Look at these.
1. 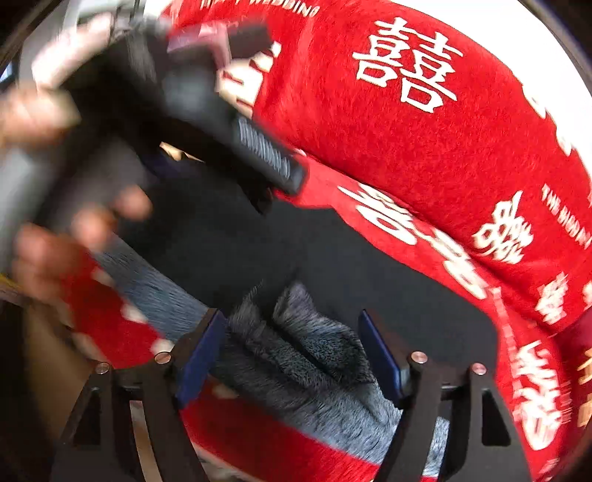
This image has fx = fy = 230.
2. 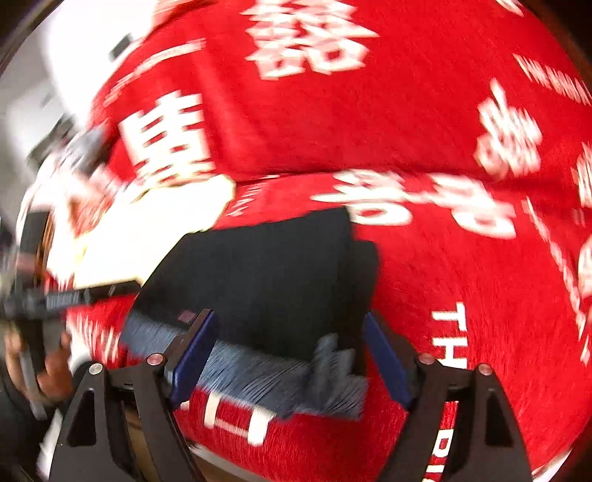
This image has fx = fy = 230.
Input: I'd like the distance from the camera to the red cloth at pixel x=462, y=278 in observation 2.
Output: about 209 mm
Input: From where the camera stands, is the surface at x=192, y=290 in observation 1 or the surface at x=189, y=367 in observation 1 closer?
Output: the surface at x=189, y=367 in observation 1
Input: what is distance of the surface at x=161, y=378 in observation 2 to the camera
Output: about 62 mm
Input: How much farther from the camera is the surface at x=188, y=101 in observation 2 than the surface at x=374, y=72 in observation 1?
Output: 94 mm
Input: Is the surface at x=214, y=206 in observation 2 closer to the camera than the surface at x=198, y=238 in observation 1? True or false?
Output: false
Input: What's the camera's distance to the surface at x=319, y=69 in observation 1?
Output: about 411 mm
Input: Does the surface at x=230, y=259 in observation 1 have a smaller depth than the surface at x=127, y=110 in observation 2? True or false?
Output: true
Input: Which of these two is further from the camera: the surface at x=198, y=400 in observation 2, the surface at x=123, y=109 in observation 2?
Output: the surface at x=123, y=109 in observation 2
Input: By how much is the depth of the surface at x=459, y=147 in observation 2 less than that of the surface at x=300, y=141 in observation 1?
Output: 193 mm
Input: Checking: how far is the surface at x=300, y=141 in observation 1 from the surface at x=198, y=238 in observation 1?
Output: about 399 mm
